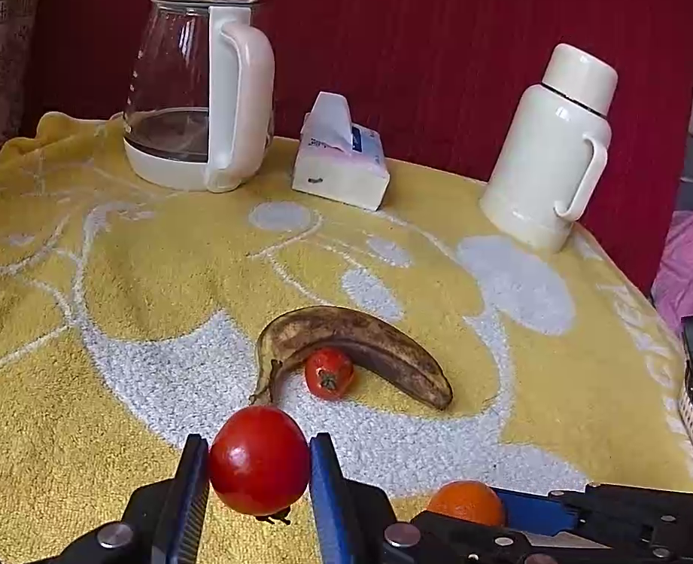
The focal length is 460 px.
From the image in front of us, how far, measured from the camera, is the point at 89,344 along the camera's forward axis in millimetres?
228

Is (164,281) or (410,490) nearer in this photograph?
(410,490)

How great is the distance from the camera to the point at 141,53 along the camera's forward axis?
0.35 meters

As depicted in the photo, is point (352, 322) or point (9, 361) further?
point (352, 322)

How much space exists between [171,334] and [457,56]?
93.8 cm

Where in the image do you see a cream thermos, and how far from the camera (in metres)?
(551, 149), 0.476 metres

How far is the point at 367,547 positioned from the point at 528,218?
0.51m

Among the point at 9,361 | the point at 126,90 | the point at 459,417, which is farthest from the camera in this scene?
the point at 126,90

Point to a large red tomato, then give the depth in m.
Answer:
[258,471], 0.100 m

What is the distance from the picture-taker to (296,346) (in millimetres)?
257

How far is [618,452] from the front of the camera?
0.938 feet

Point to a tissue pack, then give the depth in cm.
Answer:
(341, 155), 44.3 cm

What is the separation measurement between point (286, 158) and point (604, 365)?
1.288ft

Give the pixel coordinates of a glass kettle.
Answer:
(199, 87)

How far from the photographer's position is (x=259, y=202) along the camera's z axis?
0.41 m

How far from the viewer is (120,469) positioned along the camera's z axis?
179 millimetres

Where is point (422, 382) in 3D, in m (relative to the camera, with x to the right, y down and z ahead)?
(0.045, 0.057, 0.263)

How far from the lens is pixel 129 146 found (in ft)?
1.30

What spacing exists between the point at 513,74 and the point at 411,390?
0.97 metres

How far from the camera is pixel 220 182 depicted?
40.7 centimetres

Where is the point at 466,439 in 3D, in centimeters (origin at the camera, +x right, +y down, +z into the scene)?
(7.4, 9.1, 25.9)
